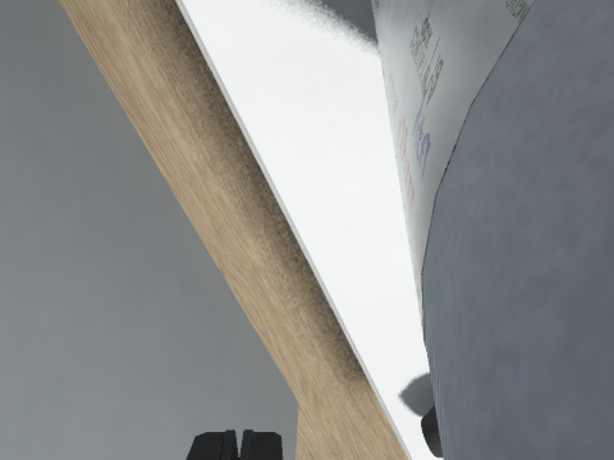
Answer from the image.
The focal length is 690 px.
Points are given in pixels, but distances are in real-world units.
point-to-point distance the spot at pixel [224, 156]–the spot at pixel [197, 417]: 31.9 centimeters
the spot at pixel [175, 171] / the spot at pixel [174, 228] distance: 7.3 centimeters
depth at the spot at pixel [145, 96]: 83.3 centimeters
